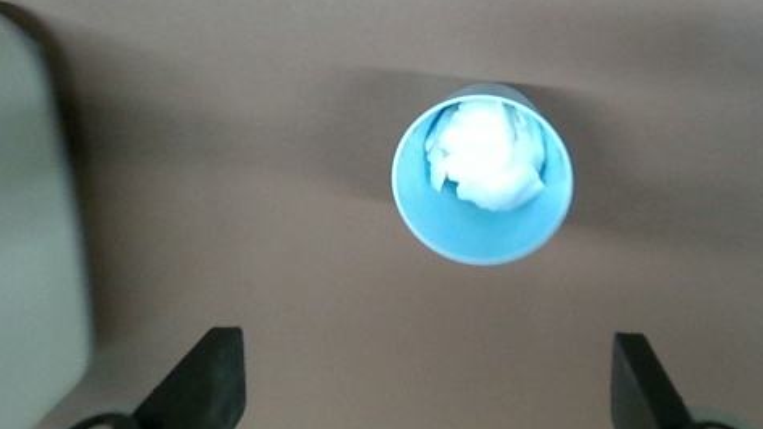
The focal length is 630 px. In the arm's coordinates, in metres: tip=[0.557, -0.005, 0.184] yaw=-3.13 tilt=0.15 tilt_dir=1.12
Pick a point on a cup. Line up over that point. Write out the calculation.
Cup: at (468, 234)
Where the gripper would land: (467, 187)
Offset right in the picture ≈ 0.001 m
Offset up in the picture ≈ -0.017 m
Picture right, in the arm's axes = (cos(yaw), sin(yaw)) = (cos(-3.13), sin(-3.13)) = (-1.000, -0.012)
Picture up, in the arm's axes = (-sin(yaw), cos(yaw)) = (0.012, -1.000)
Move = offset right × picture right + offset up × picture up = 0.001 × (-1.000, -0.012) + (-0.017) × (0.012, -1.000) = (-0.001, 0.017) m
New position = tip + move = (0.557, -0.005) + (-0.001, 0.017) = (0.556, 0.012) m
Distance to move = √((-0.001)² + 0.017²) = 0.017 m
Lined up before moving (within 0.02 m)? 0.017 < 0.02, so yes
